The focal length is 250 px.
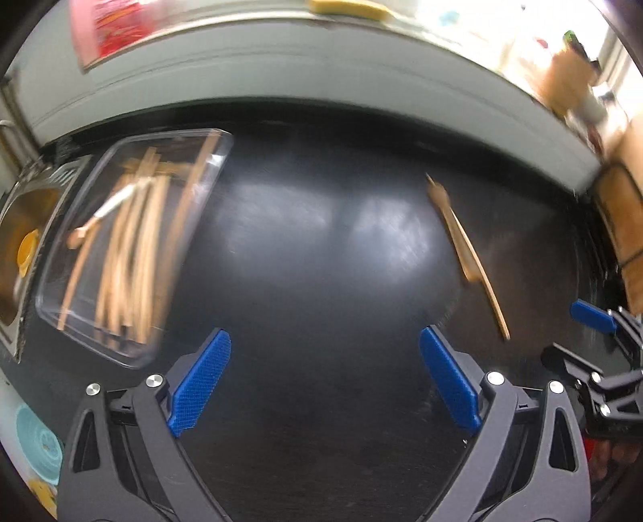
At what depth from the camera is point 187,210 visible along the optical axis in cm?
21.8

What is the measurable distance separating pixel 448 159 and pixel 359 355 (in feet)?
1.109

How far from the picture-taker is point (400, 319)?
0.224 meters

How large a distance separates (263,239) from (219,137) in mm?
138

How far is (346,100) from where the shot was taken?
310 mm

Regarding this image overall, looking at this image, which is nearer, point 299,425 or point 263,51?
point 299,425

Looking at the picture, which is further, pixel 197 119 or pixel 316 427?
pixel 197 119

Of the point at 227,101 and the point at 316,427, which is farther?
the point at 227,101

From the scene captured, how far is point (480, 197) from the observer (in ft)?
1.045

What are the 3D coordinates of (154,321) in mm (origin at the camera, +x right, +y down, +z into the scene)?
(-159, 57, 190)

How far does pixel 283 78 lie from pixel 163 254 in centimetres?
28.3

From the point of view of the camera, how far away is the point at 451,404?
0.243 feet

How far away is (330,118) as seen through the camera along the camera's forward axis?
32.8 centimetres

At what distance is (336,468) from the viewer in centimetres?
15.8

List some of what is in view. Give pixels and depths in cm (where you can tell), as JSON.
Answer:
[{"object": "chopstick", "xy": [478, 269], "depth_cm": 25.5}, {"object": "black counter", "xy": [321, 261], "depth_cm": 24.2}, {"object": "clear plastic tray", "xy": [214, 160]}, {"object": "white-handled spoon", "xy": [108, 208]}, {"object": "white tiled ledge", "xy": [321, 72], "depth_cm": 26.9}, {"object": "steel sink", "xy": [16, 225]}]

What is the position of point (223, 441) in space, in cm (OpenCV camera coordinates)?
(-8.6, 15.7, 15.8)

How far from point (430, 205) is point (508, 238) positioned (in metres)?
0.143

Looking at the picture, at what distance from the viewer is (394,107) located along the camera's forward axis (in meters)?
0.311
